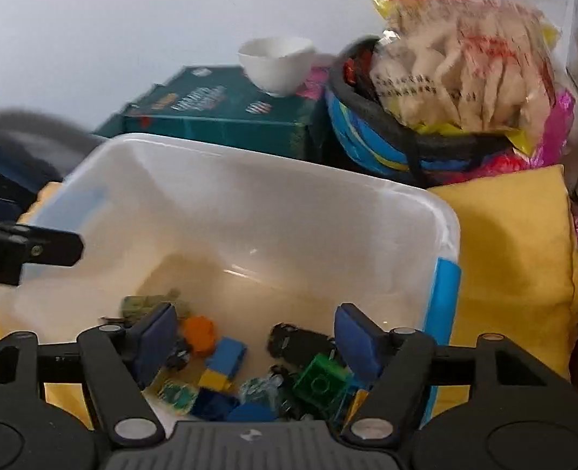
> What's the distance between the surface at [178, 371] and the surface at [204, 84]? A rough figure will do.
Just about 43 cm.
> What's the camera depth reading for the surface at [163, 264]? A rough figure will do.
Roughly 40 cm from the viewpoint.
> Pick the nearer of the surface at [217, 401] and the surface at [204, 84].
the surface at [217, 401]
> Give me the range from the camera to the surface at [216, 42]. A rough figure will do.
Looks like 61 cm.
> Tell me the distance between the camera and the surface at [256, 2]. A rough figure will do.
Its depth is about 55 cm.
